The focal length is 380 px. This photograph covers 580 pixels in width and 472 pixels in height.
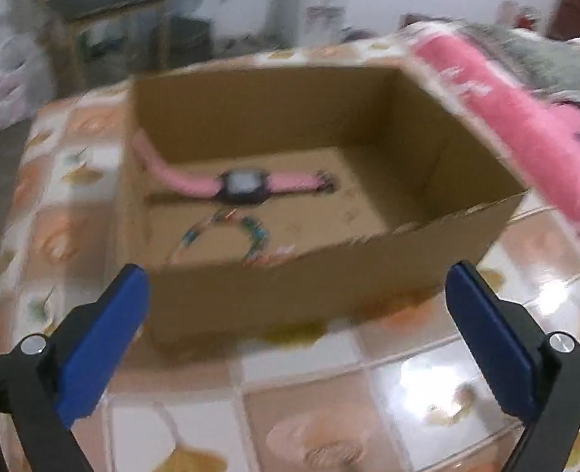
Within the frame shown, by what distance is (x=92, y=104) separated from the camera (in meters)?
0.450

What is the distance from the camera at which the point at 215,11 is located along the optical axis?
1605mm

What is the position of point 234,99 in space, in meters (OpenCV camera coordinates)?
(-0.056, -0.133, 0.350)

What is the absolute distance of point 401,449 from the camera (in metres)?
0.228

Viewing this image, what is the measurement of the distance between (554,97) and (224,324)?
28.77 inches

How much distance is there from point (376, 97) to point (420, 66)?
27.3 centimetres

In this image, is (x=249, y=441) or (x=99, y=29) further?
(x=99, y=29)

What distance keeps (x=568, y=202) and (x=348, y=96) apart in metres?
0.341

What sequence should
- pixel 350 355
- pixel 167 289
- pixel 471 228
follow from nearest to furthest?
pixel 167 289
pixel 471 228
pixel 350 355

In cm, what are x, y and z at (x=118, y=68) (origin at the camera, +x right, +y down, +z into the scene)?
(-77.6, -71.0, 141.7)

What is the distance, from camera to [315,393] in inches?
10.05

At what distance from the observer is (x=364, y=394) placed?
0.257 m

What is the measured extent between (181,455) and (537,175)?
540 millimetres

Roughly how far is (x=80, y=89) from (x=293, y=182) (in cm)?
101.7

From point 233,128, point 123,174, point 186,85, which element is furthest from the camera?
point 233,128

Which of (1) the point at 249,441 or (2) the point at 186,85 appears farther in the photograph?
(2) the point at 186,85

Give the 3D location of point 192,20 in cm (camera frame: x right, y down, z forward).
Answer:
(-43.9, -92.5, 140.2)

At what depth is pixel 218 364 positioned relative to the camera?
261mm

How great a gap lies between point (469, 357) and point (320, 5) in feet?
5.600

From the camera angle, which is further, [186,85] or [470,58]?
[470,58]

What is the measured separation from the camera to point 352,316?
11.79 inches

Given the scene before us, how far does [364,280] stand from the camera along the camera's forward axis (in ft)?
0.831

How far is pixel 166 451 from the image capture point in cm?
21.2
